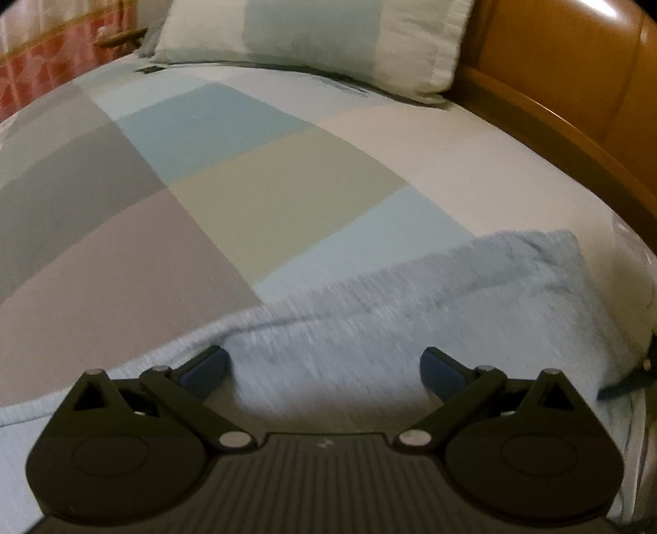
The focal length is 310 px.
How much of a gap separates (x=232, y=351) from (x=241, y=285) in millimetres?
41

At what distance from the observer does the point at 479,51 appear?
1.194 ft

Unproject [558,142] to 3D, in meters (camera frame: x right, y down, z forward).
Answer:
(0.369, -0.213, 0.341)

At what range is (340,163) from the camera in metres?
0.259

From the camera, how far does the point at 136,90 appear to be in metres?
0.384

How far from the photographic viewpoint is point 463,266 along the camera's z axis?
200 mm

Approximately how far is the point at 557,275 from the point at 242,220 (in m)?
0.255

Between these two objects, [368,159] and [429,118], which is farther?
[429,118]

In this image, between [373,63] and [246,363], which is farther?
[373,63]

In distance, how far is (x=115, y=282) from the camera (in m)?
0.162

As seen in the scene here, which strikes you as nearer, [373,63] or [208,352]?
[208,352]

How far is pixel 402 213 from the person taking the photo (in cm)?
22.7

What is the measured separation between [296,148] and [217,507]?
278 mm

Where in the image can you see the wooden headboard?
(575, 82)

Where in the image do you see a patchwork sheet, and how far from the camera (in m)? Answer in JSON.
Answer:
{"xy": [246, 185], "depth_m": 0.227}

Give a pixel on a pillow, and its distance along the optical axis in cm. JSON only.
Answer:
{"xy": [312, 41], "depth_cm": 35.8}

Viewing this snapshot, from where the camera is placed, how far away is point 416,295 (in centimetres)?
18.1

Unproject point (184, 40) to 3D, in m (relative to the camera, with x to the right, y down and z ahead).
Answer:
(-0.280, -0.473, 0.425)

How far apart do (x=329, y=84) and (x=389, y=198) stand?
280 millimetres

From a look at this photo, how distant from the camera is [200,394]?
0.349 feet
